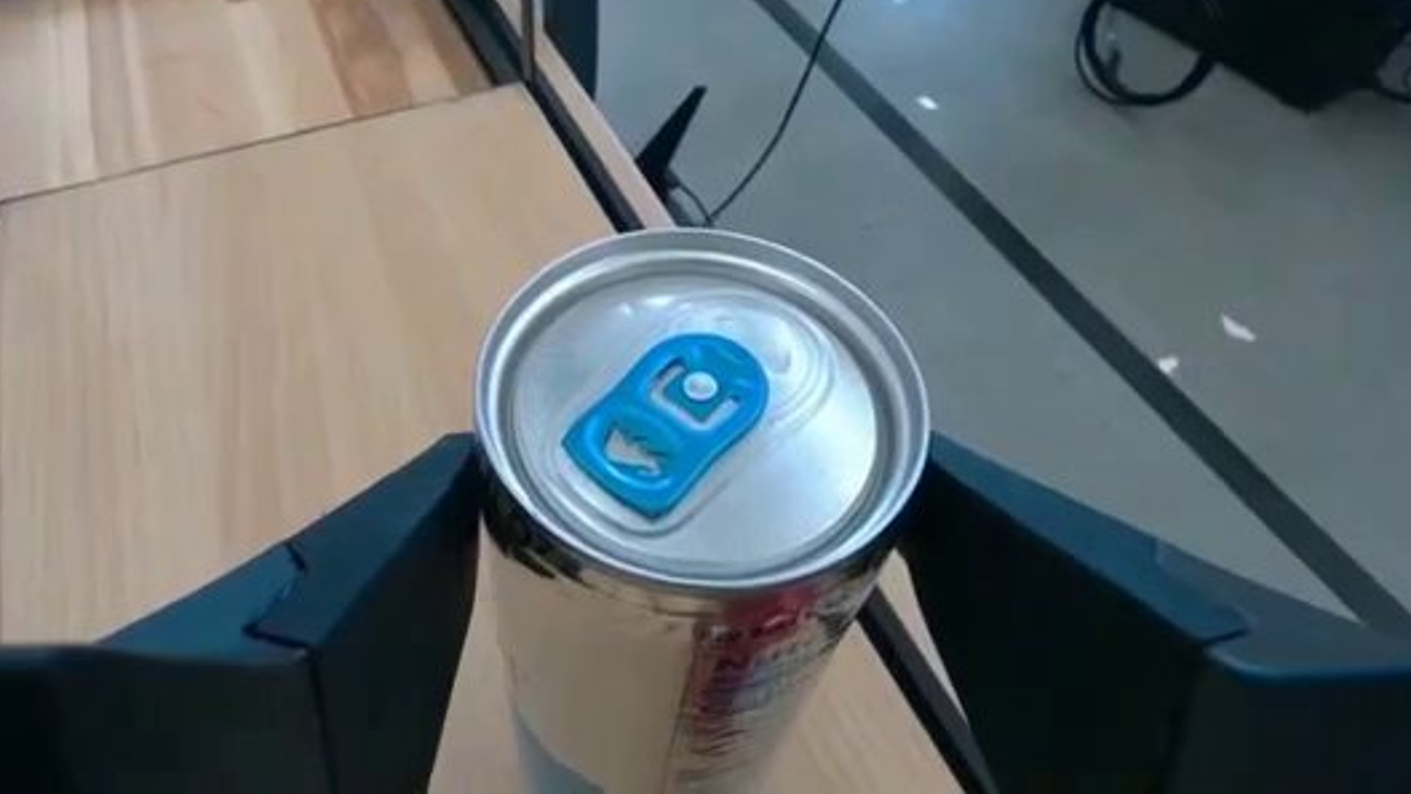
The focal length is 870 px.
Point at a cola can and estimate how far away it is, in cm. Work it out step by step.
Location: (706, 402)
Edges: (485, 511), (901, 511)
Size in pixels = 901 − 485 = 416 px
True size ≈ 4.5 cm
Distance = focal length × true size ÷ size in pixels = 870 × 4.5 ÷ 416 = 9.4 cm
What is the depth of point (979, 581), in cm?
8.6
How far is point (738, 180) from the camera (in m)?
1.656
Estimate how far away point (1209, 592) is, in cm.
6.5
